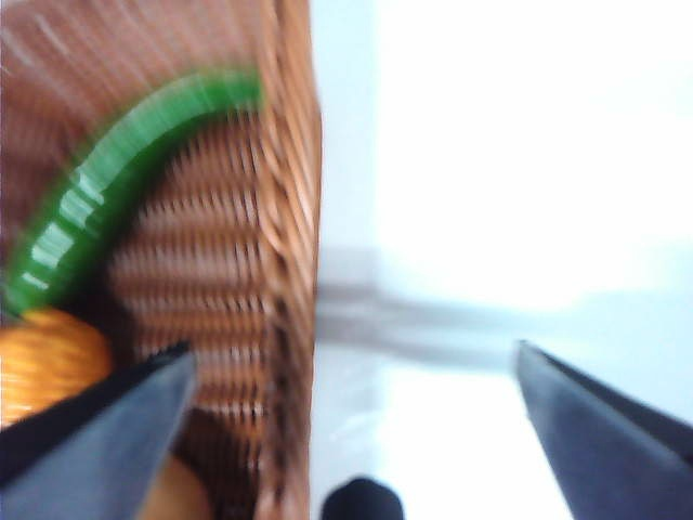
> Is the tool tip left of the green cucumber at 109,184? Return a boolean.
False
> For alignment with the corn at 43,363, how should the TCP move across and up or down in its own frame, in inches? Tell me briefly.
Shift 4.7 in to the left and 1.3 in down.
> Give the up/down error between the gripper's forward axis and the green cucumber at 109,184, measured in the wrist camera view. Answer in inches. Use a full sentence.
In the tool frame, the up-or-down offset from the tool line to the green cucumber at 109,184 is 1.0 in up.
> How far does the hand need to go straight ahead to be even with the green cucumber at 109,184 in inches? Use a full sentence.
Projected onto the approach axis, the distance from the fingertips to the green cucumber at 109,184 comes to 4.0 in.
